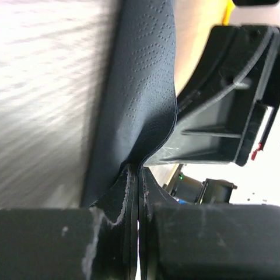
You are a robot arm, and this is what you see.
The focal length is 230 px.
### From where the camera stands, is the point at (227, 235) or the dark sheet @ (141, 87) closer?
The point at (227, 235), I think.

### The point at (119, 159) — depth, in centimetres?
The camera is 13.2 centimetres from the point at (119, 159).

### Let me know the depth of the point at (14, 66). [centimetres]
That's 6.5 centimetres.

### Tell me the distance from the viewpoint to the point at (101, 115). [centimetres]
Depth: 11.9 centimetres.

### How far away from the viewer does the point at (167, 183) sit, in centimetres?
51.4 centimetres or so.

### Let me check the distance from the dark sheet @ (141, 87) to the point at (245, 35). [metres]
Best guess: 0.089 metres.

